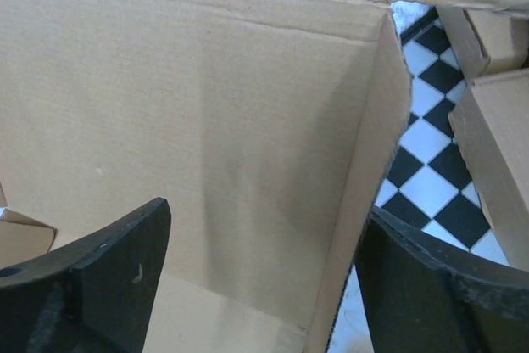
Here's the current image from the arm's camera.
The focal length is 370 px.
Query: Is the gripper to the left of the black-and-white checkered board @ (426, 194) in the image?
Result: yes
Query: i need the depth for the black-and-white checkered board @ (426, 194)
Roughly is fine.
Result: 32 cm
